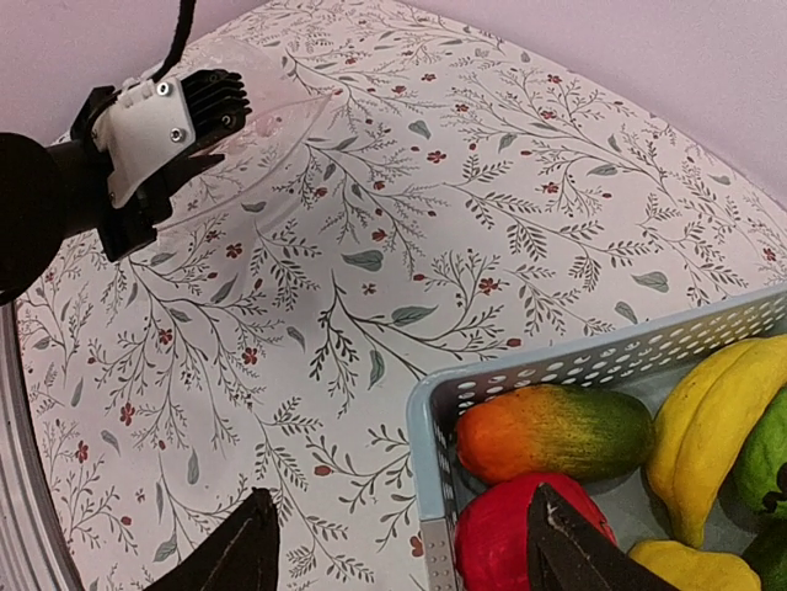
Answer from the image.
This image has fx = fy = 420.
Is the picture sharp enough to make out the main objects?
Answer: Yes, fairly sharp with slight grain
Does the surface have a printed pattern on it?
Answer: Yes, it does
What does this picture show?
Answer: A light-blue basket of colorful fruit-like items sits on a white surface with a floral print, with a black robot arm at the upper left holding what looks like a clear plastic bag and dark gripper fingers at the bottom edge.
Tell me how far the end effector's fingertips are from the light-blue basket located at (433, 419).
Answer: 9.1 cm
